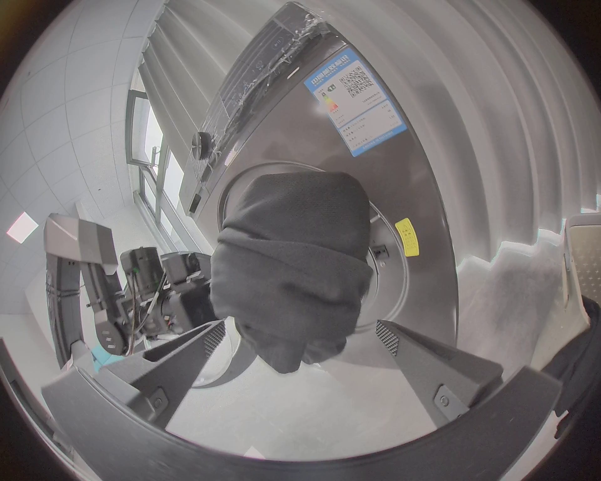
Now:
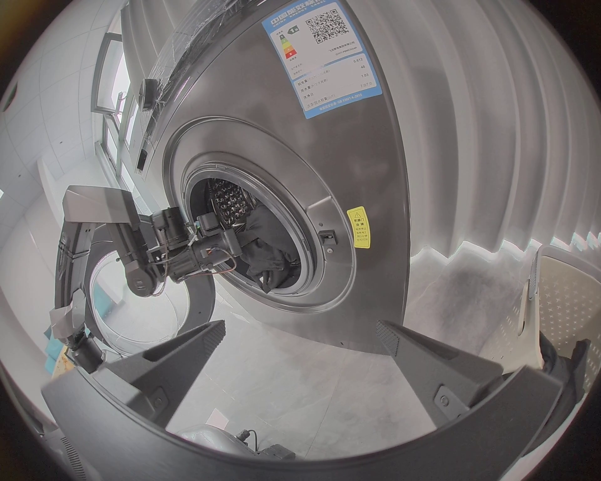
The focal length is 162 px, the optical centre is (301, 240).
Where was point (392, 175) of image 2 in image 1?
[426, 188]
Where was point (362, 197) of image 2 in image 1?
[405, 210]
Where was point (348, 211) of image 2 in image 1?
[396, 224]
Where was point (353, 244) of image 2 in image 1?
[404, 253]
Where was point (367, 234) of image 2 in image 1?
[415, 242]
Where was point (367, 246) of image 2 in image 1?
[416, 253]
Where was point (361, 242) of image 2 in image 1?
[410, 251]
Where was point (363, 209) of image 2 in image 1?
[408, 221]
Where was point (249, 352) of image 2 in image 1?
[298, 383]
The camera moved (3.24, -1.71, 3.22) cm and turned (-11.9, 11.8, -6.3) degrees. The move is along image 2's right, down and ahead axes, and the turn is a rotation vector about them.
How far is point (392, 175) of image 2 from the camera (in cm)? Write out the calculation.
In image 1: (426, 188)
Lens distortion: too large to triangulate
Estimated depth ≈ 12.4 cm
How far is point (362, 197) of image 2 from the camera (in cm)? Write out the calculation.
In image 1: (405, 210)
Lens distortion: too large to triangulate
Estimated depth ≈ 15.0 cm
